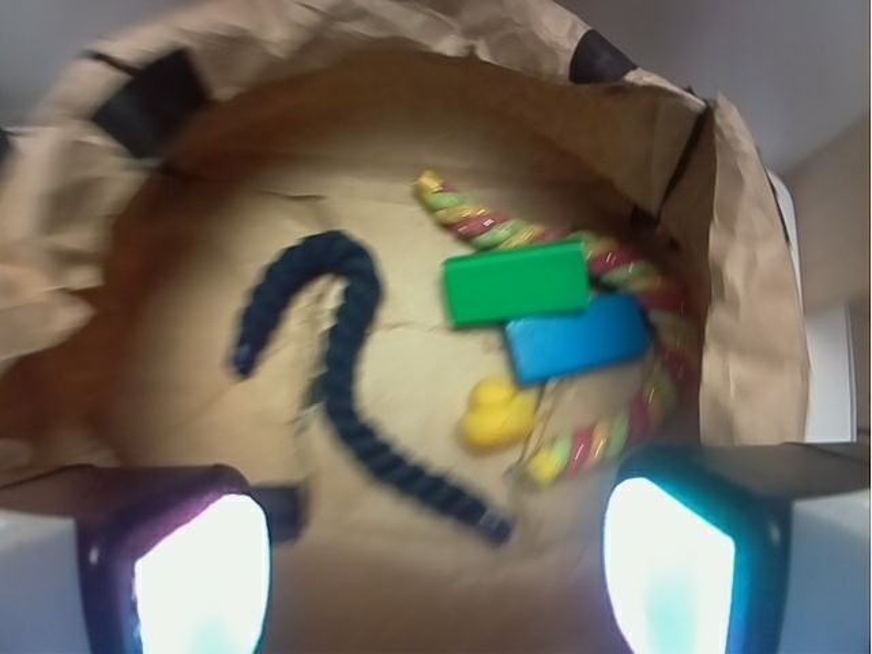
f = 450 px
- approx. length of the blue block seen at [579, 337] (cm): 6.9
- object width the blue block seen at [579, 337] (cm): 2.8
- the blue block seen at [579, 337] ↔ the paper bag seen at [164, 329] distance (cm): 20.6
